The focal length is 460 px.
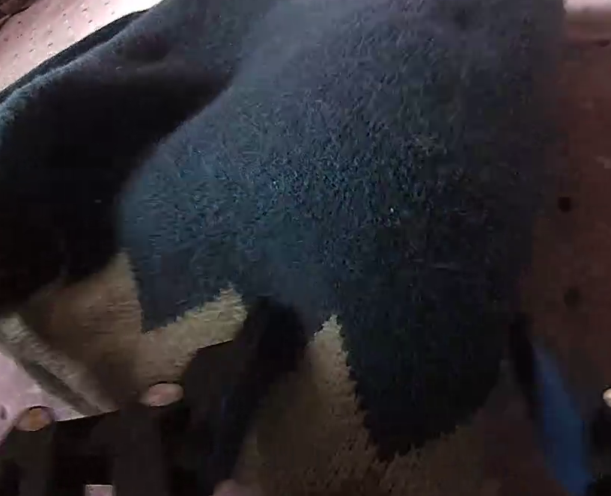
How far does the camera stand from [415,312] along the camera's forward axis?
0.316 ft

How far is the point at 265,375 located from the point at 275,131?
0.073 metres

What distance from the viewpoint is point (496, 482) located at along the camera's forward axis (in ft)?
0.411

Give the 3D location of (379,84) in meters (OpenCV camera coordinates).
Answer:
(0.022, -0.050, 0.133)

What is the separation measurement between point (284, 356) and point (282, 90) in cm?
8.7

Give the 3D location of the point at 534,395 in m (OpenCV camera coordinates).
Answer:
(0.046, 0.032, 0.084)

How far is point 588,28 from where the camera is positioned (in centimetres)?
25.8

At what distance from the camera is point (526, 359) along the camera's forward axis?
0.091 meters

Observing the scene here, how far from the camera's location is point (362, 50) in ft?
0.479

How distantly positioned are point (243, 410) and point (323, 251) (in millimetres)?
43

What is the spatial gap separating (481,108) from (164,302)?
4.52 inches

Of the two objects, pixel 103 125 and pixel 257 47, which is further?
pixel 257 47

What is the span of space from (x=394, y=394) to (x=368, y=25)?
0.425 ft

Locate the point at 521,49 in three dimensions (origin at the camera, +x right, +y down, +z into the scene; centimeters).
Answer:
(8.4, -7.8, 15.6)

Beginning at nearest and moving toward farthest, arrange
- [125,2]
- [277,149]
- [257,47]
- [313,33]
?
1. [277,149]
2. [313,33]
3. [257,47]
4. [125,2]

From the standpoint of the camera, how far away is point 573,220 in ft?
0.579

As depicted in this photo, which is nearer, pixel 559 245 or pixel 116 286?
pixel 116 286

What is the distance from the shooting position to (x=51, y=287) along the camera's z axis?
0.151 metres

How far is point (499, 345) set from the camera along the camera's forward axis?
10.0 cm

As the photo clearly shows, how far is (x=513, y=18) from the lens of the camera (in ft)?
0.550

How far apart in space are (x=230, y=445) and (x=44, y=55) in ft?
2.182

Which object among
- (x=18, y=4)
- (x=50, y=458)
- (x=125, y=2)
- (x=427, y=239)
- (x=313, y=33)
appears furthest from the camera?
(x=18, y=4)

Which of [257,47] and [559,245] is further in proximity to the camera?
[257,47]
